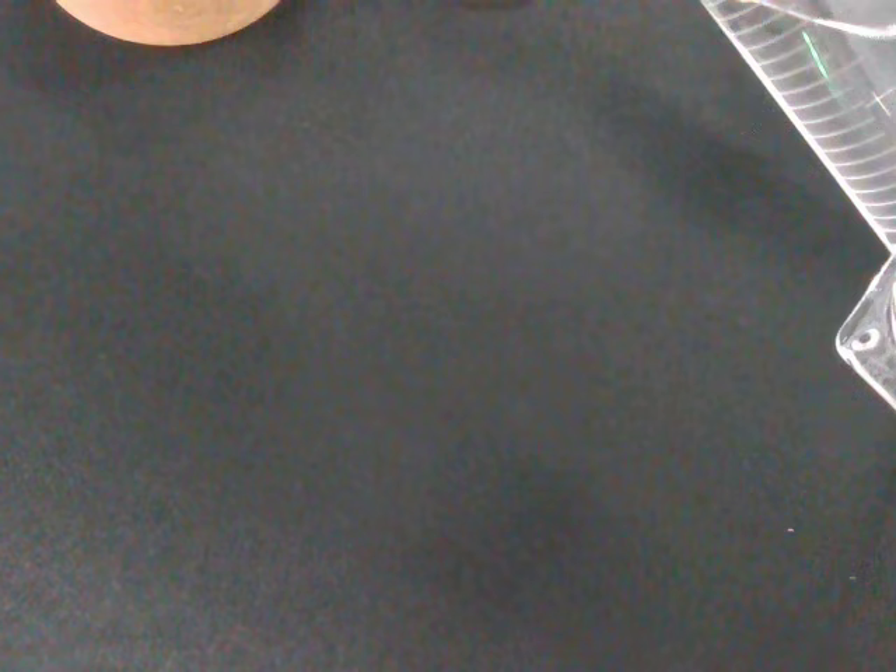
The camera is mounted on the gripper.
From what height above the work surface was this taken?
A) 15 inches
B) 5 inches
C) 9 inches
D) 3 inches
C)
